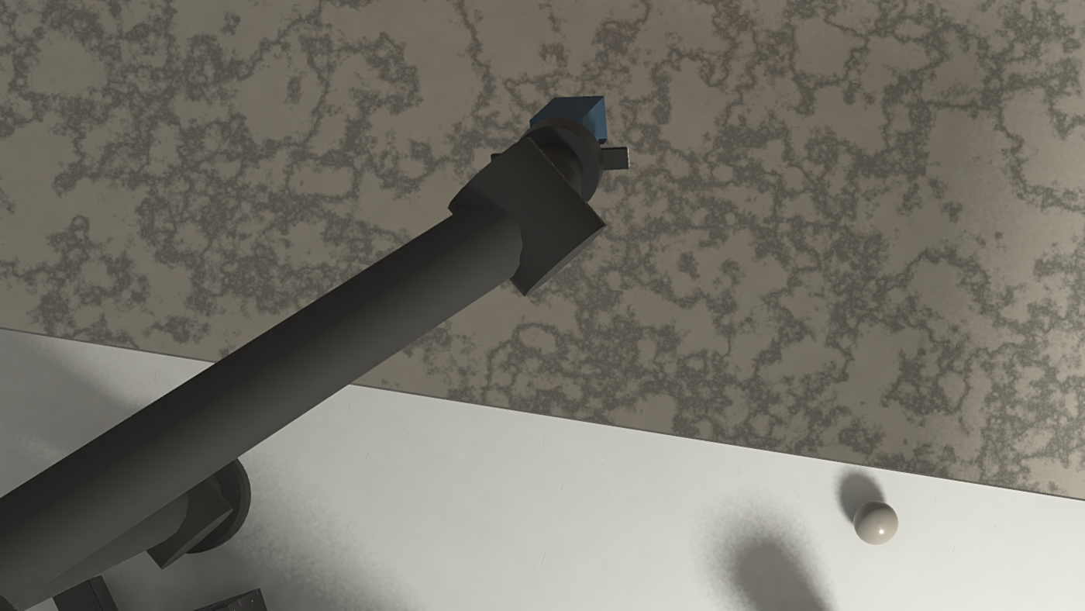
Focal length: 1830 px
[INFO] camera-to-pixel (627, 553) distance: 5.5 feet
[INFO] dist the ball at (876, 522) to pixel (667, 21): 3.3 feet
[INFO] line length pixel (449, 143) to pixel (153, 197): 1.3 feet
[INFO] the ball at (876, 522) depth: 5.3 feet
